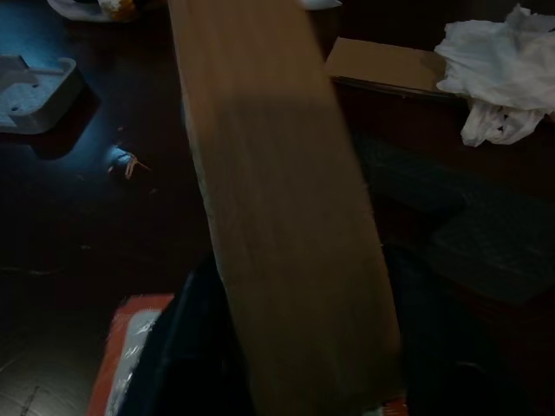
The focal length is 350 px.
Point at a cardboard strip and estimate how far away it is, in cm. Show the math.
Position in the image: (277, 217)
Endpoints: (208, 220), (364, 182)
Apparent span = sqrt((364 - 208)**2 + (220 - 182)**2) = 161 px
Actual span ~ 4.0 cm
Depth = focal length * actual span / apparent span = 350 * 4.0 / 161 = 8.7 cm
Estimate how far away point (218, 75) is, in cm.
9.7
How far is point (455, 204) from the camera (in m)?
0.130
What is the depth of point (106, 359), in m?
0.098
